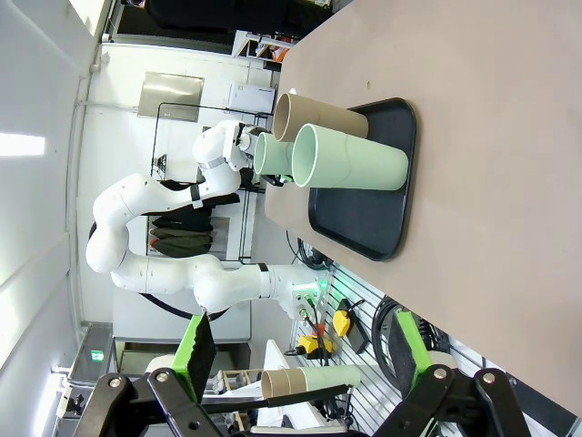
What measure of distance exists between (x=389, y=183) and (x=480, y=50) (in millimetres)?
233

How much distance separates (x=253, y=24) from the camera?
6.830 ft

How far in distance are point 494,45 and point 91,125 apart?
4.395 m

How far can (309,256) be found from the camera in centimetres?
102.9

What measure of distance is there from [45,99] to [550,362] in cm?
357.1

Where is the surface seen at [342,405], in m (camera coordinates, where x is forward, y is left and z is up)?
(0.819, -0.130, -0.495)

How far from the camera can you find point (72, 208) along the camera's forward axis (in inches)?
135.42

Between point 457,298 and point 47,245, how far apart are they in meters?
3.702

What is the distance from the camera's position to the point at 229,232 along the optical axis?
4311 mm

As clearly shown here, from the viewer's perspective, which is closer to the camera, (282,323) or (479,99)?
(479,99)

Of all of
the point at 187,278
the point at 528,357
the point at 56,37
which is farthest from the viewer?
the point at 56,37

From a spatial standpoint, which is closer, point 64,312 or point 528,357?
point 528,357

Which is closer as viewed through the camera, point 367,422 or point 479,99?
point 479,99

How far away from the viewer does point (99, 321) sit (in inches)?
152.64

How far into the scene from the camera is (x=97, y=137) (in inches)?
140.02

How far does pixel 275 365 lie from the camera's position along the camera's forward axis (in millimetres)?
1208

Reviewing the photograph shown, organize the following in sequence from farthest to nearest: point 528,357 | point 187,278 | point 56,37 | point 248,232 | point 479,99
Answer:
point 248,232 → point 56,37 → point 187,278 → point 479,99 → point 528,357

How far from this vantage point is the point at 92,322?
3.839 metres

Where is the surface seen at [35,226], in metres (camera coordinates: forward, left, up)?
(2.443, 2.468, 0.005)

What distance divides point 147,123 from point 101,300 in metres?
2.424

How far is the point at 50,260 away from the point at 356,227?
3551 millimetres

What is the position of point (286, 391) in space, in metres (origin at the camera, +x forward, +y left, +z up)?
(0.712, 0.020, -0.385)

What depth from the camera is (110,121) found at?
3576mm
